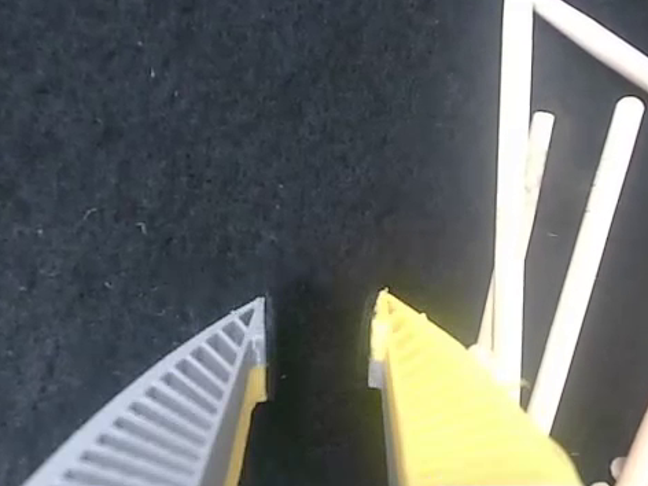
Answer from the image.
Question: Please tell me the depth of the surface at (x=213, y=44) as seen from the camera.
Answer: ~12.8 centimeters

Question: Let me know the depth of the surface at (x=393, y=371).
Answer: ~10.0 centimeters

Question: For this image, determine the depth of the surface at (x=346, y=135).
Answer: ~13.0 centimeters

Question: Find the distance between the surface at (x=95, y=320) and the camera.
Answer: ~12.7 centimeters

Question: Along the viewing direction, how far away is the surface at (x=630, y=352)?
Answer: ~13.5 centimeters

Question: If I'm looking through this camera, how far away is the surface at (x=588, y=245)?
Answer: ~13.2 centimeters

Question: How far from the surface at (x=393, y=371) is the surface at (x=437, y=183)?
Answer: ~4.7 centimeters

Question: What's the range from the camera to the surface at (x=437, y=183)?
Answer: ~13.1 centimeters

